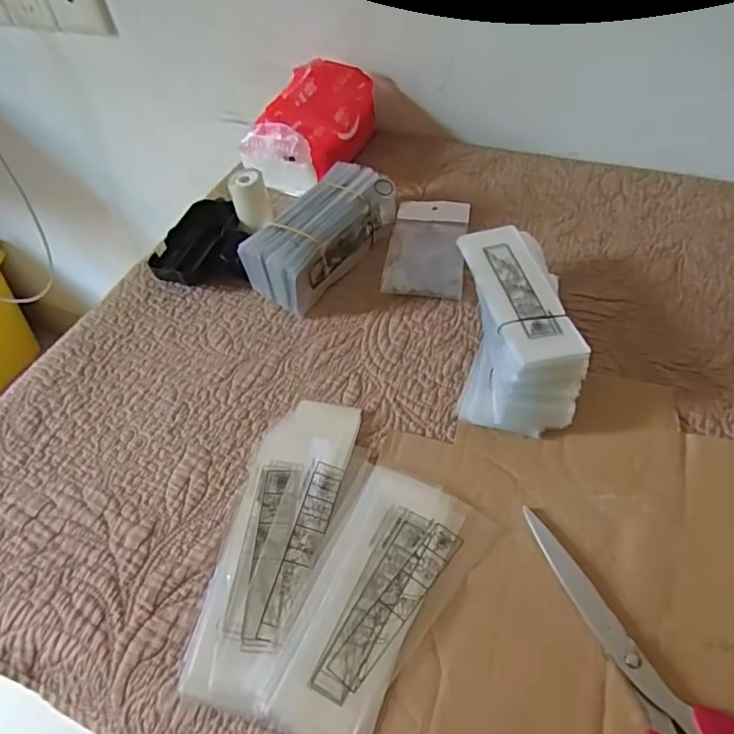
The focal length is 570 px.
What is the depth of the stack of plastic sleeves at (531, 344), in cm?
43.4
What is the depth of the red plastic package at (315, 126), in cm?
61.3
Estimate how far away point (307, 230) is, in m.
0.49
